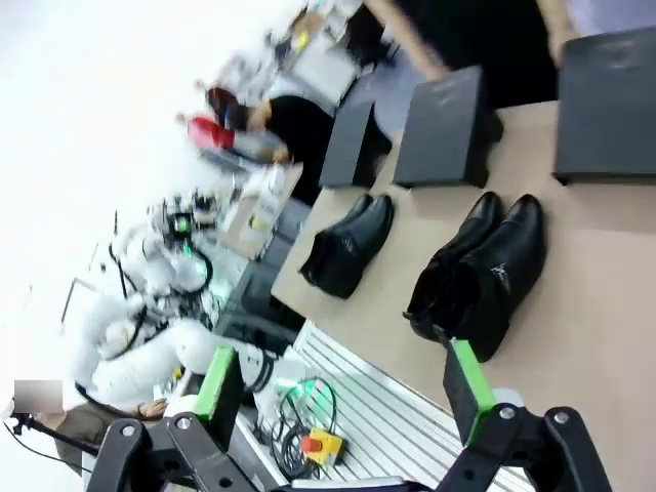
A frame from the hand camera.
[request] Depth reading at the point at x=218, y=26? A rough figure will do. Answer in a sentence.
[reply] I'd say 15 ft.
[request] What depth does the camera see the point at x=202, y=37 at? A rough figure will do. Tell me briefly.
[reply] Somewhere near 15 ft.
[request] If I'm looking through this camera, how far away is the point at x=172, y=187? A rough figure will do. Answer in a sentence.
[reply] That's 16 ft.
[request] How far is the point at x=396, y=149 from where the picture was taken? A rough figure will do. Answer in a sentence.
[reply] The camera is 3 ft from the point at x=396, y=149.
